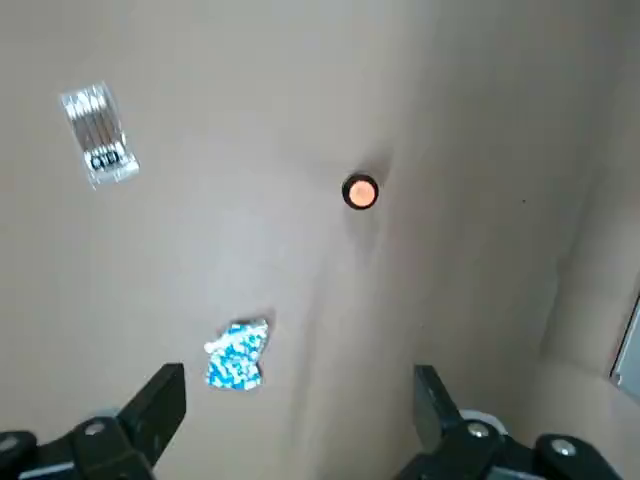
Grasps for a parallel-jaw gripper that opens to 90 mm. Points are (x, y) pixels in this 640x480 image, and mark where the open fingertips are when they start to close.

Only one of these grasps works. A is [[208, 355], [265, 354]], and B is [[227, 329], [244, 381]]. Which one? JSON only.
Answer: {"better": "A", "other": "too_narrow"}

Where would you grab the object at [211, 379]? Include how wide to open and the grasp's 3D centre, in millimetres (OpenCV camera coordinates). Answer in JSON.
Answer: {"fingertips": [[208, 356], [264, 358]], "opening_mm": 86, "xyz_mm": [-131, 171, 592]}

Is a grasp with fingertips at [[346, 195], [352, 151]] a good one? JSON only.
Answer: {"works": false, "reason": "finger_hits_object"}

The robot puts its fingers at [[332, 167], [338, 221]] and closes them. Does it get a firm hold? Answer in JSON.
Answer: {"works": false, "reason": "slips"}

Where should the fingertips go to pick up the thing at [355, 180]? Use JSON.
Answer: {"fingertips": [[344, 213], [376, 170]]}

